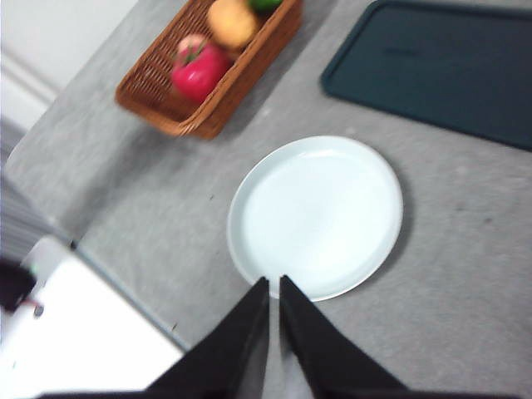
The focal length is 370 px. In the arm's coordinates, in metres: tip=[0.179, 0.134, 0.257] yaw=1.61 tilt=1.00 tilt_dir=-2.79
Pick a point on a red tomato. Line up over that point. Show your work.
Red tomato: pixel (200, 70)
Going straight down, the gripper lands at: (397, 376)
Gap right in the picture ≈ -0.171 m
Gap up in the picture ≈ 0.358 m
Picture right, in the arm's axes = (cos(yaw), sin(yaw)) = (cos(1.61), sin(1.61)) = (-0.039, 0.999)
Picture up, in the arm's axes = (-sin(yaw), cos(yaw)) = (-0.999, -0.039)
Move = gap right · picture right + gap up · picture up = -0.171 · (-0.039, 0.999) + 0.358 · (-0.999, -0.039) = (-0.351, -0.185) m
Target = tip + move = (0.179, 0.134) + (-0.351, -0.185) = (-0.172, -0.051) m
Length of the move = √((-0.351)² + (-0.185)²) = 0.397 m
Lined up to begin with (within 0.02 m)? 0.397 ≥ 0.02, so no
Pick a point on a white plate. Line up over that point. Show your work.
White plate: pixel (316, 214)
Going straight down, the gripper lands at: (397, 376)
Gap right in the picture ≈ -0.054 m
Gap up in the picture ≈ 0.156 m
Picture right, in the arm's axes = (cos(yaw), sin(yaw)) = (cos(1.61), sin(1.61)) = (-0.039, 0.999)
Picture up, in the arm's axes = (-sin(yaw), cos(yaw)) = (-0.999, -0.039)
Move = gap right · picture right + gap up · picture up = -0.054 · (-0.039, 0.999) + 0.156 · (-0.999, -0.039) = (-0.154, -0.060) m
Target = tip + move = (0.179, 0.134) + (-0.154, -0.060) = (0.025, 0.074) m
Length of the move = √((-0.154)² + (-0.060)²) = 0.165 m
Lined up to begin with (within 0.02 m)? 0.165 ≥ 0.02, so no
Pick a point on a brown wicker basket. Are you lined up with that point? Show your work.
Brown wicker basket: pixel (237, 79)
Going straight down, the gripper lands at: (397, 376)
Gap right in the picture ≈ -0.130 m
Gap up in the picture ≈ 0.347 m
Picture right, in the arm's axes = (cos(yaw), sin(yaw)) = (cos(1.61), sin(1.61)) = (-0.039, 0.999)
Picture up, in the arm's axes = (-sin(yaw), cos(yaw)) = (-0.999, -0.039)
Move = gap right · picture right + gap up · picture up = -0.130 · (-0.039, 0.999) + 0.347 · (-0.999, -0.039) = (-0.342, -0.143) m
Target = tip + move = (0.179, 0.134) + (-0.342, -0.143) = (-0.163, -0.009) m
Length of the move = √((-0.342)² + (-0.143)²) = 0.371 m
Lined up (within 0.02 m)? 0.371 ≥ 0.02, so no
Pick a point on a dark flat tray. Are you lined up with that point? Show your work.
Dark flat tray: pixel (432, 70)
Going straight down, the gripper lands at: (397, 376)
Gap right in the picture ≈ 0.092 m
Gap up in the picture ≈ 0.303 m
Picture right, in the arm's axes = (cos(yaw), sin(yaw)) = (cos(1.61), sin(1.61)) = (-0.039, 0.999)
Picture up, in the arm's axes = (-sin(yaw), cos(yaw)) = (-0.999, -0.039)
Move = gap right · picture right + gap up · picture up = 0.092 · (-0.039, 0.999) + 0.303 · (-0.999, -0.039) = (-0.306, 0.080) m
Target = tip + move = (0.179, 0.134) + (-0.306, 0.080) = (-0.127, 0.214) m
Length of the move = √((-0.306)² + 0.080²) = 0.316 m
Lined up (within 0.02 m)? 0.316 ≥ 0.02, so no
